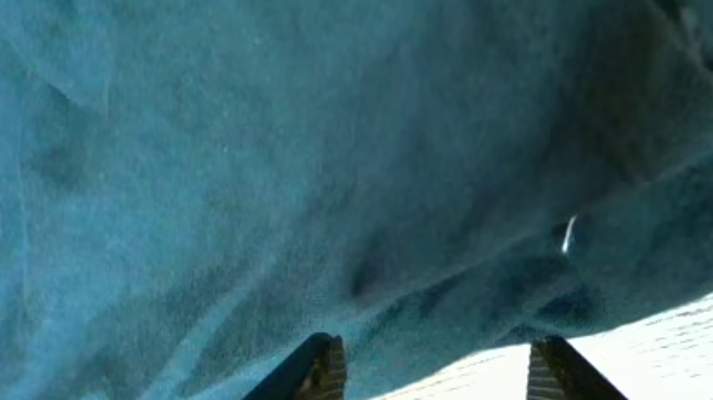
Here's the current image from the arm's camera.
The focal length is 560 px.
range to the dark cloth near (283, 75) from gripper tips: 2.9 inches
